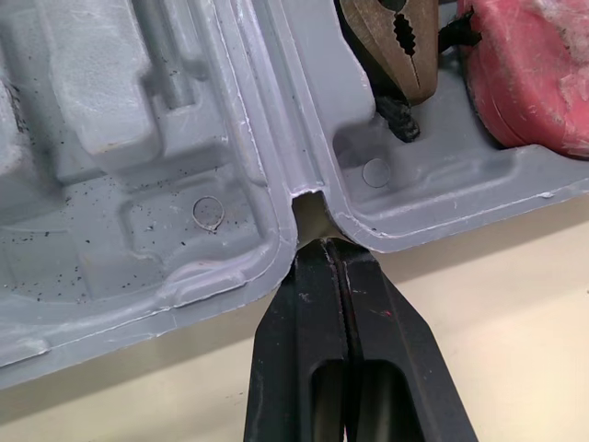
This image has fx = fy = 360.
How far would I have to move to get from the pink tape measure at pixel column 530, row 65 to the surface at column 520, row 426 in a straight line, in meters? They're about 0.100 meters apart.
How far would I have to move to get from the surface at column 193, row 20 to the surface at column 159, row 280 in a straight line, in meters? They're about 0.064 meters apart.
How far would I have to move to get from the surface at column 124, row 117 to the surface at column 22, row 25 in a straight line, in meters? They're about 0.041 meters apart.
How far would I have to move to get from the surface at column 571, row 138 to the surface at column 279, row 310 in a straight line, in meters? They're about 0.082 meters apart.
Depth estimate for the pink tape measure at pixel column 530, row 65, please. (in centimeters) About 8.9 centimeters.
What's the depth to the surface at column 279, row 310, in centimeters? Around 7.1 centimeters.
